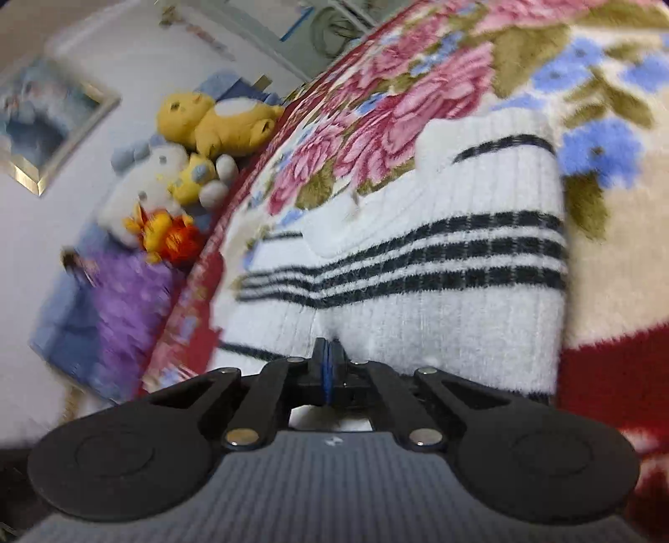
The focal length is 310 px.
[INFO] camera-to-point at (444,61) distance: 308 millimeters.
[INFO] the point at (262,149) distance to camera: 1206 millimeters.
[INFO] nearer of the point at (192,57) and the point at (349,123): The point at (349,123).
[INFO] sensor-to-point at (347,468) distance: 48 millimeters.
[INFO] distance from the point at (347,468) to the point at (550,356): 71 millimeters.
